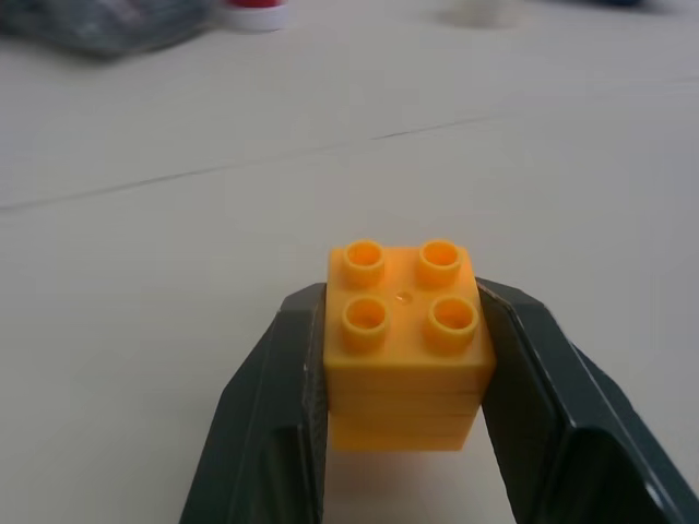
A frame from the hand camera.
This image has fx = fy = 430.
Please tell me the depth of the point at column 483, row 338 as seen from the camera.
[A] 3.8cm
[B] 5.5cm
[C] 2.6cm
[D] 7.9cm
[D]
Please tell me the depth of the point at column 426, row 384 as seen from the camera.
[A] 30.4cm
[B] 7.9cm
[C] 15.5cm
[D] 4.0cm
[B]
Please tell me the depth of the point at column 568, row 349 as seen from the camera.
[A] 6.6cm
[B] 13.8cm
[A]
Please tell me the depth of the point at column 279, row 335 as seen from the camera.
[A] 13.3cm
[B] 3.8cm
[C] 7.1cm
[C]
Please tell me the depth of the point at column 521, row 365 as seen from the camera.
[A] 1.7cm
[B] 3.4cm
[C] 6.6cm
[C]
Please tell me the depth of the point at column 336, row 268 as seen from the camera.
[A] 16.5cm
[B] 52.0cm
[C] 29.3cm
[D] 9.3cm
[D]
